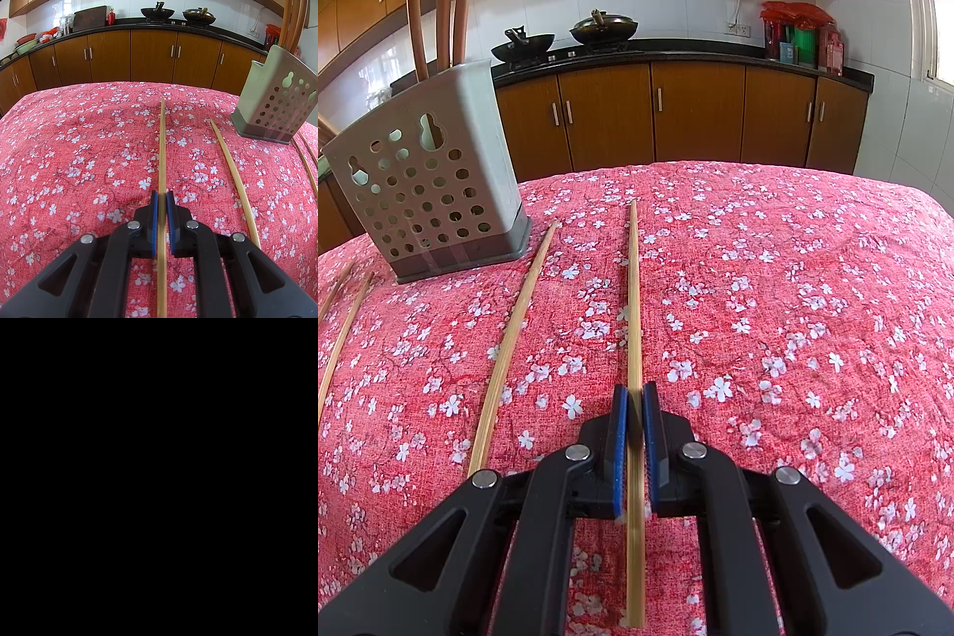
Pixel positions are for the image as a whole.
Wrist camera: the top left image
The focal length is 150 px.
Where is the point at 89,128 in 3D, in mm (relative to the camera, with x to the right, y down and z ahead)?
(-91, -40, 179)

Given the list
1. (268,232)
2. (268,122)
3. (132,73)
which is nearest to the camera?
(268,232)

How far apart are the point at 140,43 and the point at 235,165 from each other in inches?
49.42

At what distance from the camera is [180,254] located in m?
0.066

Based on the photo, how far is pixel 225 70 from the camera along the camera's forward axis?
109.5 cm

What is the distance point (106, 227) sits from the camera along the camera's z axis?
0.107m

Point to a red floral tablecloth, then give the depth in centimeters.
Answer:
(64, 151), 15.1 centimeters

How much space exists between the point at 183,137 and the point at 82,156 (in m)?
0.119

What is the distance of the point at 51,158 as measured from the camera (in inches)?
5.63

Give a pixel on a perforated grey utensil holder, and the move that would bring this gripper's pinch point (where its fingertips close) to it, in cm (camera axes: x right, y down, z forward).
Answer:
(281,103), offset (16.6, -11.2, 1.3)

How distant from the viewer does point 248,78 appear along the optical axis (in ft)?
0.538

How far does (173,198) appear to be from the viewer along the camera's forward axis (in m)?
0.107

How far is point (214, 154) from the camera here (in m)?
0.166

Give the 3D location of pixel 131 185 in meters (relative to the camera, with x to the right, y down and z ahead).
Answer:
(-0.025, 0.024, 0.133)

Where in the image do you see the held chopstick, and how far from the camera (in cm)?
(162, 147), 16.0 cm

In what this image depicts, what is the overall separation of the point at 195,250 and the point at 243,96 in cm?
21.3

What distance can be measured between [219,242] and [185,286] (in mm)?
53

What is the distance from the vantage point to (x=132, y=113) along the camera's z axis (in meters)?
0.202

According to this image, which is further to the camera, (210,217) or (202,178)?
(202,178)

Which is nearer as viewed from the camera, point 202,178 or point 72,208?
point 72,208
